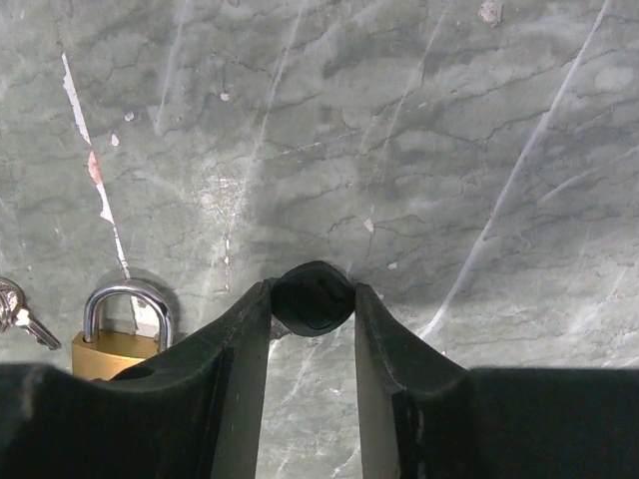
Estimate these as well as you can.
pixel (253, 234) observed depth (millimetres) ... 143
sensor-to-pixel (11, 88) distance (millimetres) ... 123
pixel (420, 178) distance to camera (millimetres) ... 133
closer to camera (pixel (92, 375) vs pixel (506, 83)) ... pixel (506, 83)
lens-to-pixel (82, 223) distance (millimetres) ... 142
